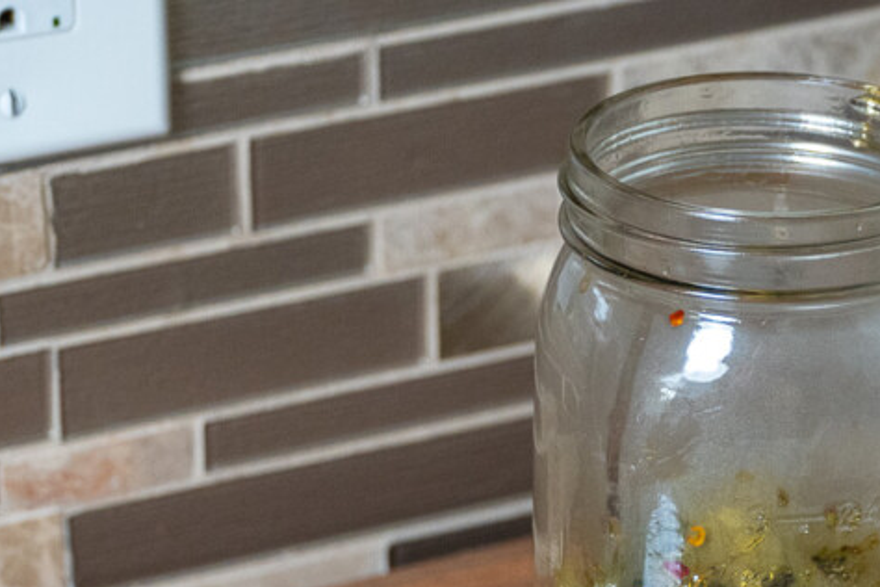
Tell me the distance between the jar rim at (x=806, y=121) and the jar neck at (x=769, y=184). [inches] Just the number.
0.7
